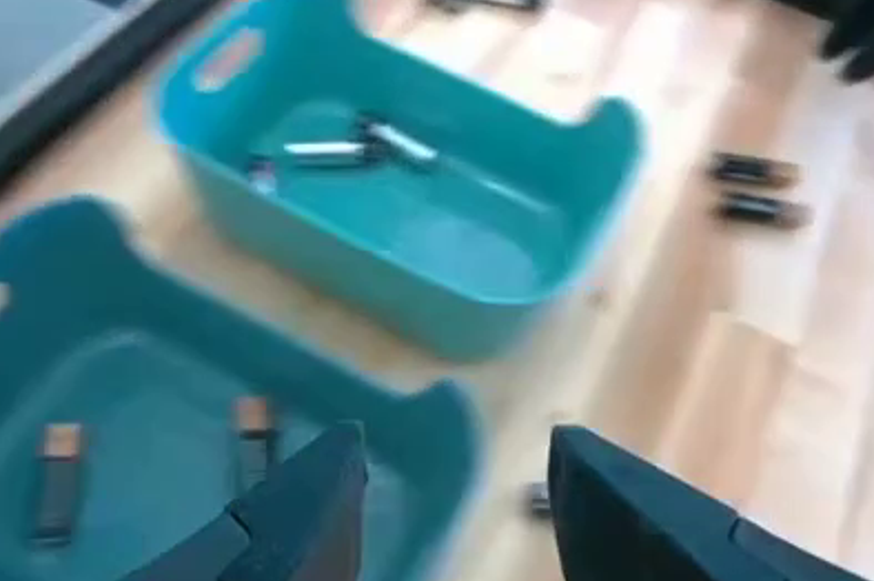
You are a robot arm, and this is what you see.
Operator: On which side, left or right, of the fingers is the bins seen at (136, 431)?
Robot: left
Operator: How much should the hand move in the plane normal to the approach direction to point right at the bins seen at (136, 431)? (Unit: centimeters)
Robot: 12.4cm to the left; 8.9cm down
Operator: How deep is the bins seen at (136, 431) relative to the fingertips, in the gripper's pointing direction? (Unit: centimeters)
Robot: 18.3cm
